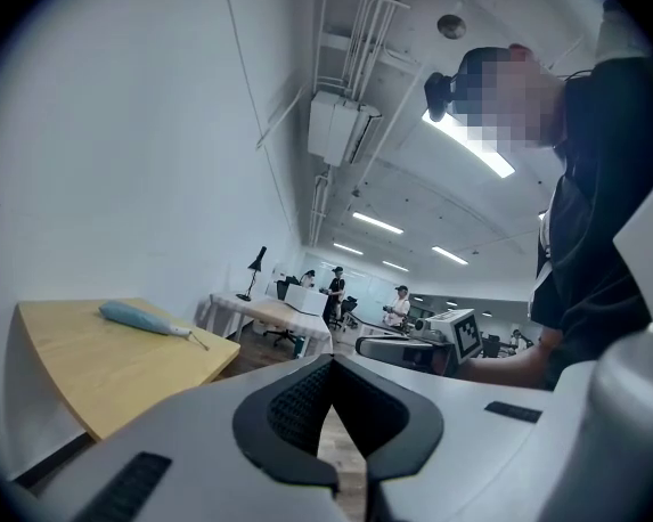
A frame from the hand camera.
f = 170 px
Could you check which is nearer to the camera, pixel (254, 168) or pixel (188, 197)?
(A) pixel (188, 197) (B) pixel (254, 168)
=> A
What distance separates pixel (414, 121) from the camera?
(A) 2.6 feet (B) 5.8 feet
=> B
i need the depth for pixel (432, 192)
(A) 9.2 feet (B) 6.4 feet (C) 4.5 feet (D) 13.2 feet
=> A
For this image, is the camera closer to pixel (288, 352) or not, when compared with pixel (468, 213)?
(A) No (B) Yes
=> B
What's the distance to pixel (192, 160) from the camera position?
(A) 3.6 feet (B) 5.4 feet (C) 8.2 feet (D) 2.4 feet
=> D
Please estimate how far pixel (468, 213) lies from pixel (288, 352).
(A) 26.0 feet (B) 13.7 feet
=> B
